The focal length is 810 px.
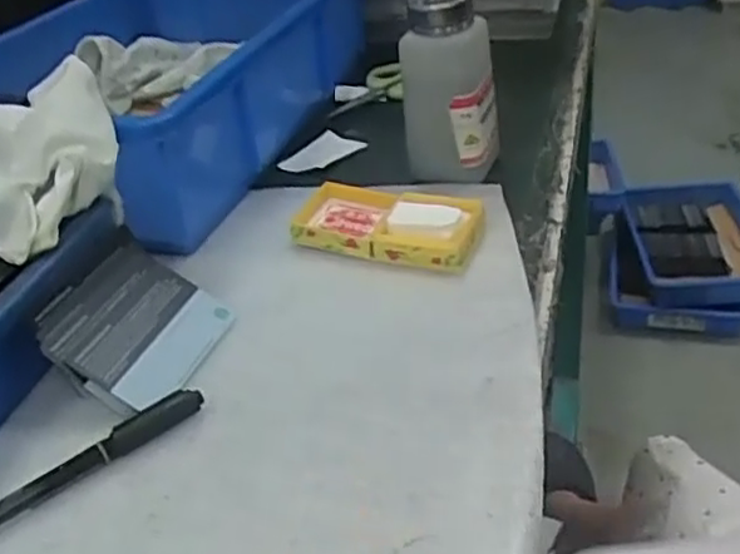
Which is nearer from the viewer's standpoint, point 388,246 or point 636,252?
point 388,246

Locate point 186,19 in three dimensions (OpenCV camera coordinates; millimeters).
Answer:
(-178, -250, 764)

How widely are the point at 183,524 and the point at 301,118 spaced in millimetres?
388

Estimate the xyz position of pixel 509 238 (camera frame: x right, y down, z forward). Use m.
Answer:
(0.082, -0.023, 0.478)

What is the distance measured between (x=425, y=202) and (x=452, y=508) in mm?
201

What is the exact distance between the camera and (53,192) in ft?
1.354

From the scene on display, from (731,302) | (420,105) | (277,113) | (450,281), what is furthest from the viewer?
(731,302)

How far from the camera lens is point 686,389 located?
1392 millimetres

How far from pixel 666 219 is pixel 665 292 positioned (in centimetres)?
18.8

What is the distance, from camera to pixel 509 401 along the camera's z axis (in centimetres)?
37.7

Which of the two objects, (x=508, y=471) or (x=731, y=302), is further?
(x=731, y=302)

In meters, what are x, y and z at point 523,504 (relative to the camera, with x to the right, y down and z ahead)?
(0.062, 0.091, 0.336)

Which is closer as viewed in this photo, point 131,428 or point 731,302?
point 131,428

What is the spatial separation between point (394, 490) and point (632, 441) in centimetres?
104.0

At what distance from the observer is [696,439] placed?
1.306 m

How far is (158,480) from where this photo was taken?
0.356 metres

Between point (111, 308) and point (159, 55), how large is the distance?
386mm

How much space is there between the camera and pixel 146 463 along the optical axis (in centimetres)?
36.4

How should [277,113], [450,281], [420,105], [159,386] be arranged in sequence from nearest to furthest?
[159,386]
[450,281]
[420,105]
[277,113]

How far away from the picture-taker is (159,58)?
2.374ft

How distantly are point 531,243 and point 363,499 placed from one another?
206mm

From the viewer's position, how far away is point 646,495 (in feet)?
2.086

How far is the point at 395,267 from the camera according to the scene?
18.45 inches
